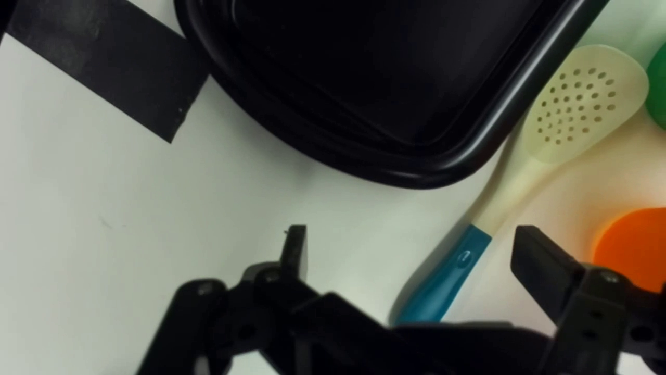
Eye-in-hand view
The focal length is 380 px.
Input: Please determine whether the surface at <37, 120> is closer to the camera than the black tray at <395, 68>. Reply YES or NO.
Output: NO
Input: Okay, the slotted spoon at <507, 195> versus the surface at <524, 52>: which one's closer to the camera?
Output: surface at <524, 52>
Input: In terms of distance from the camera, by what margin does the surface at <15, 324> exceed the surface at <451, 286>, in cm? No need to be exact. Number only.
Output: 4
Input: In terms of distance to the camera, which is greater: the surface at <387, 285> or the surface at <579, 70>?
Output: surface at <387, 285>
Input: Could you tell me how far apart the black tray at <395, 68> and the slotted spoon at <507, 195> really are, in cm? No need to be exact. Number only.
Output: 8
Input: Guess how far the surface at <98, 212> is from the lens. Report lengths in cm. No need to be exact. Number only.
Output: 21
